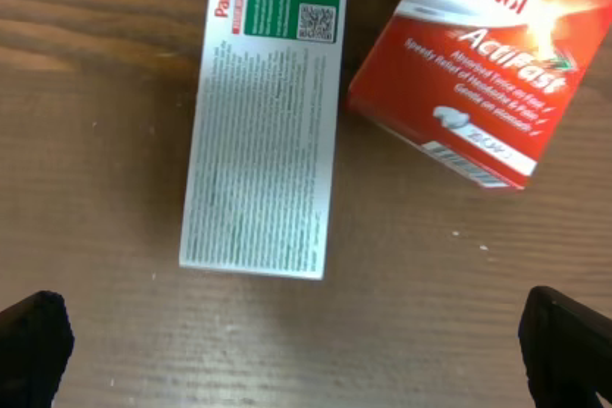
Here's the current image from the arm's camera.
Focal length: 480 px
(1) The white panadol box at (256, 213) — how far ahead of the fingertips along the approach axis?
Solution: 2.7in.
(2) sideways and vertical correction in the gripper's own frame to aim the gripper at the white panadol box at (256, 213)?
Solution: 0.4in to the left / 0.9in down.
